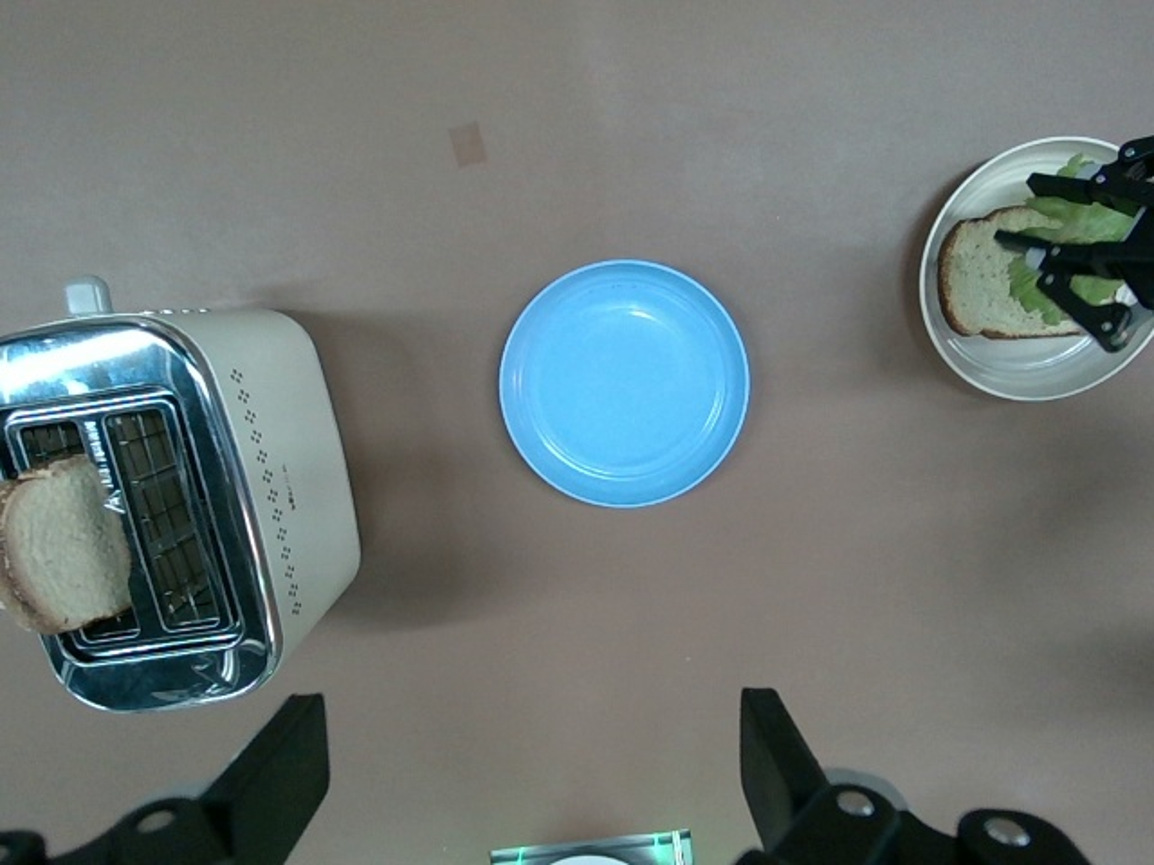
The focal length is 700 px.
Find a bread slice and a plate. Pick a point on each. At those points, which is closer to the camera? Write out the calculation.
Bread slice: at (65, 557), depth ≈ 40.8 cm
Plate: at (622, 361), depth ≈ 57.0 cm
Depths: 40.8 < 57.0
Closer to the camera: bread slice
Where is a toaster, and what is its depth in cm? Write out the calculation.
Pixel: (199, 409)
Opposite edges: (140, 313), (222, 697)
Size in pixels = √((222 − 140)² + (697 − 313)²) = 393 px
Real size ≈ 24.4 cm
Depth = focal length × real size / size in pixels = 700 × 24.4 / 393 = 43.5 cm
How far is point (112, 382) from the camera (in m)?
0.400
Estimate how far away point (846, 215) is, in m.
0.552
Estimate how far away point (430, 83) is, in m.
0.535
